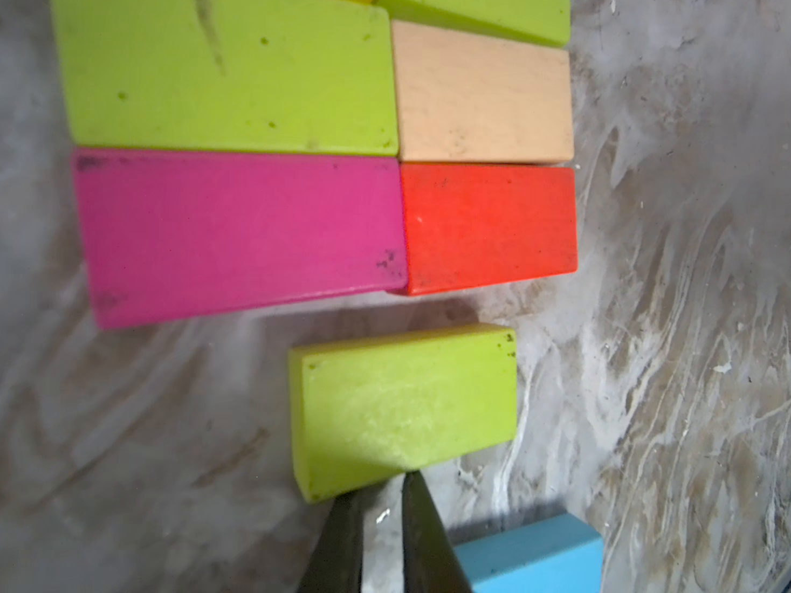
For alignment with the green block at pixel 400,402, how much vertical motion in the tool frame does the gripper need? Report lengths in metres. Answer: To line the gripper up with the green block at pixel 400,402 in its own frame, it must move 0.026 m up.
How far across, left or right, is the green block at pixel 400,402 from the jaws? Report lengths in metres. Answer: The left/right displacement of the green block at pixel 400,402 relative to the tool tip is 0.004 m to the right.
